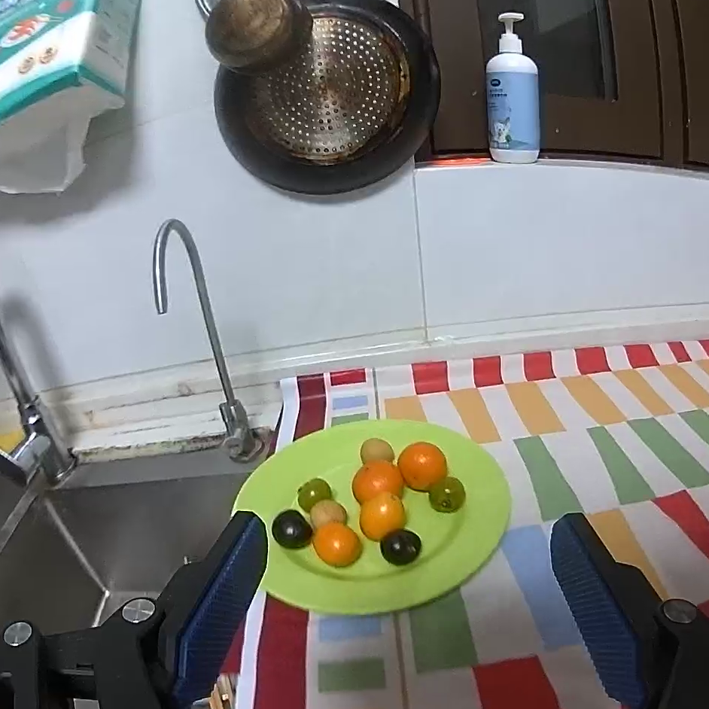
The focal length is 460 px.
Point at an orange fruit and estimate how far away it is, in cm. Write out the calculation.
Position in the image: (424, 465)
Opposite edges: (403, 478), (440, 450)
Span in pixels = √((440 − 403)² + (478 − 450)²) = 46 px
Real span ≈ 3.7 cm
Distance = focal length × real span ÷ span in pixels = 460 × 3.7 ÷ 46 = 37.0 cm
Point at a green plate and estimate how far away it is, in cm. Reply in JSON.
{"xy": [457, 540], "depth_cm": 32.1}
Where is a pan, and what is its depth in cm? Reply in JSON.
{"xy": [336, 119], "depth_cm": 38.2}
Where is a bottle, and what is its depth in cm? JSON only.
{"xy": [512, 74], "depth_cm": 41.1}
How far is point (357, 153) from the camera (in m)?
0.404
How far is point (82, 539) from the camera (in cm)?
38.9
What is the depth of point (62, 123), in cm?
30.3
